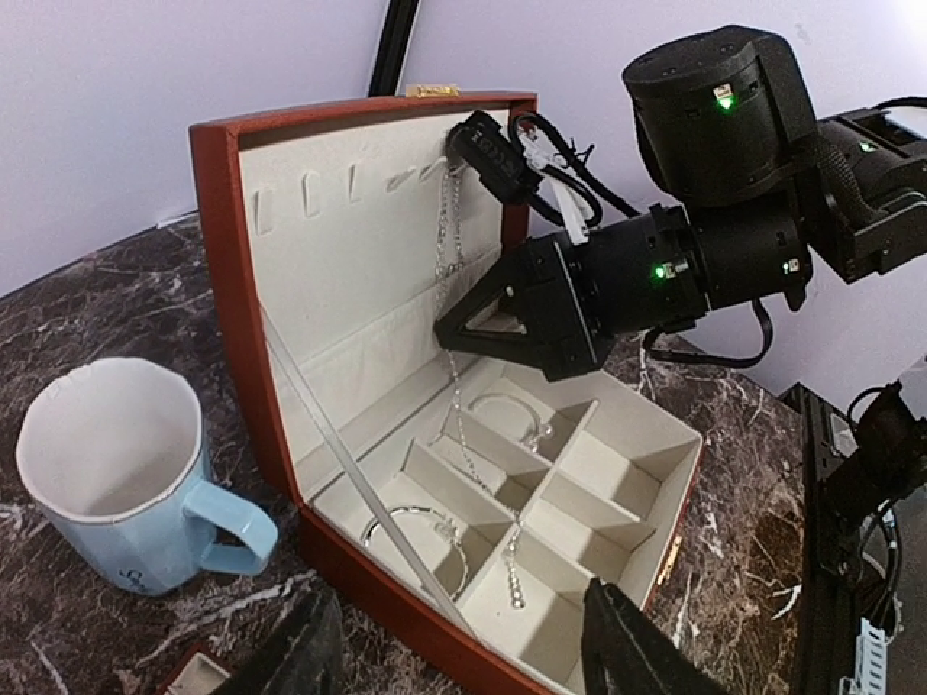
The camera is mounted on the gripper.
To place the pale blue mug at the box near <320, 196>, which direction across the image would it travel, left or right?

Right.

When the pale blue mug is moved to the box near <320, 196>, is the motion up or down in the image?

Up.

